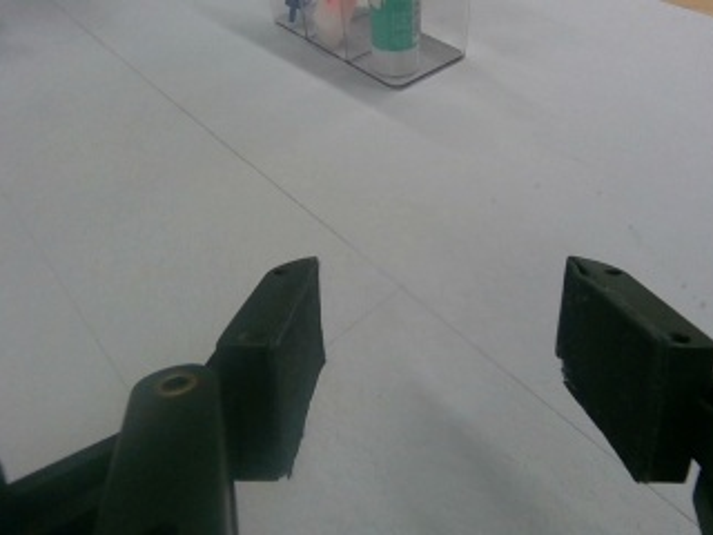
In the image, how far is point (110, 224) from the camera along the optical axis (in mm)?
216

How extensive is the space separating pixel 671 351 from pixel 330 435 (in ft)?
0.345

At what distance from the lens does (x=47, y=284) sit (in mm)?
197

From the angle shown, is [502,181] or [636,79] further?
[636,79]

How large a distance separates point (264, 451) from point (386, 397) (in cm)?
8.2

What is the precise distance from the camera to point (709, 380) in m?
0.064

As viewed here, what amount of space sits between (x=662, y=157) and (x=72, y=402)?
0.842ft

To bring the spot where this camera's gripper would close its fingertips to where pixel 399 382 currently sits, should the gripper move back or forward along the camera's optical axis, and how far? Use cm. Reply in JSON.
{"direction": "forward", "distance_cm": 4.5}

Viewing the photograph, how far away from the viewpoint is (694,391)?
65 millimetres

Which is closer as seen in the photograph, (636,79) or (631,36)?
(636,79)

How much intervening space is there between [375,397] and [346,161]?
0.119 meters

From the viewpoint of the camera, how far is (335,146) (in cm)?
23.8

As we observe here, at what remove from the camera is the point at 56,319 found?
0.607 feet

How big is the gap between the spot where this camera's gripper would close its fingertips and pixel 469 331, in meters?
0.059

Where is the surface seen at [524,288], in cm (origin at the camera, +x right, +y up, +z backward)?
(6.2, -0.8, -17.4)

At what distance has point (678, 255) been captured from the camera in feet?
0.581

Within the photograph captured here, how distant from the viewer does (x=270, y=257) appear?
0.640 ft

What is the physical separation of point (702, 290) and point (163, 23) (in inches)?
14.11

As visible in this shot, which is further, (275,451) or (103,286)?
(103,286)

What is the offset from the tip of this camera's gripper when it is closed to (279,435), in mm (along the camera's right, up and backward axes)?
(-30, -19, 36)

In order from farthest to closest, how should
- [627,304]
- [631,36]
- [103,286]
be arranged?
[631,36] → [103,286] → [627,304]

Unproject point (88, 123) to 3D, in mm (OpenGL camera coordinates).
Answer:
(-141, 76, -267)

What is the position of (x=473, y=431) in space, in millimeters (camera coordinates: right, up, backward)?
(35, -49, -143)

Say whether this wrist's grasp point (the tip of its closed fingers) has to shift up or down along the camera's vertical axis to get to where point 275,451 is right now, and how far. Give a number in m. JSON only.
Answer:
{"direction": "down", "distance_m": 0.022}

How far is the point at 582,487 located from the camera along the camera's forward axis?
0.130m

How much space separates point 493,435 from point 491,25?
26.8 centimetres

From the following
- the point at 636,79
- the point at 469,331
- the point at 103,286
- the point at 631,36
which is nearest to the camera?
the point at 469,331
